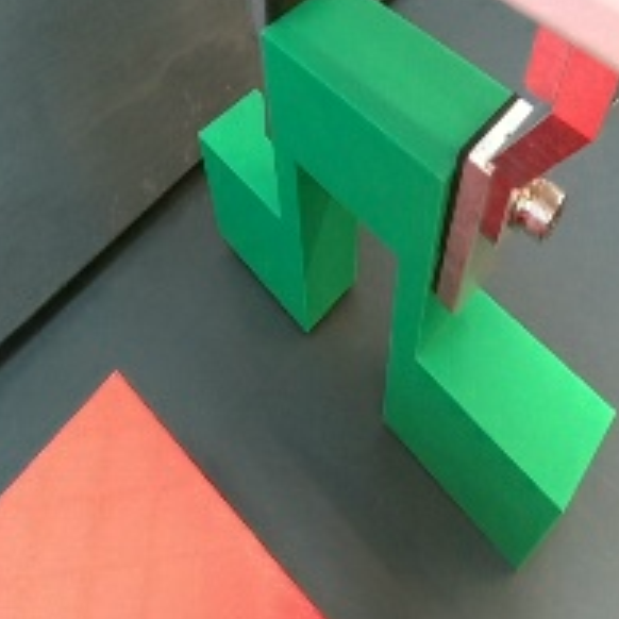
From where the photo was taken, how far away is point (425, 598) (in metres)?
0.162

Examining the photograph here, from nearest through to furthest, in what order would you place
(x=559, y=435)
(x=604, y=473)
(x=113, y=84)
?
(x=559, y=435), (x=604, y=473), (x=113, y=84)

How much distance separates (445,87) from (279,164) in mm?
67

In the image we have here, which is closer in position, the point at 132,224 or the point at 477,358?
the point at 477,358

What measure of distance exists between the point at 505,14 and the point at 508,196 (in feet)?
0.827

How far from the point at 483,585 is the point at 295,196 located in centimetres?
11.8

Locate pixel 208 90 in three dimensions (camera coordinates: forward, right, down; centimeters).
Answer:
(25.8, -5.1, -8.4)

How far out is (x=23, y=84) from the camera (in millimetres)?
216

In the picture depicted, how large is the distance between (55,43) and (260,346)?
135 millimetres

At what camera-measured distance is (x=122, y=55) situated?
0.236 metres

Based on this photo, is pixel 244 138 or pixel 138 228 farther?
pixel 138 228

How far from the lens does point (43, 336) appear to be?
225mm

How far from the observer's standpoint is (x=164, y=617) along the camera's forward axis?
4.55 inches

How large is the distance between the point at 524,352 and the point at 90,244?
0.609ft

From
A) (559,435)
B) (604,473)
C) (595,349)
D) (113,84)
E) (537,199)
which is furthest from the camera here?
(113,84)

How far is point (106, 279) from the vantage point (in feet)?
0.778

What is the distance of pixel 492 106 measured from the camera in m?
0.127

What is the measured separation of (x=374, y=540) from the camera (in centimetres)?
17.2

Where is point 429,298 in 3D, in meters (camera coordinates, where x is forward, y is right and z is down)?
(0.153, 0.037, -0.003)

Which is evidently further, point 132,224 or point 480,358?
point 132,224

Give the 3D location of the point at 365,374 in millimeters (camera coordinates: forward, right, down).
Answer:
(202, 23, 20)

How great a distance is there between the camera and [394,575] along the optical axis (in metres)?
0.166

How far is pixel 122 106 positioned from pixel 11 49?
0.150 feet
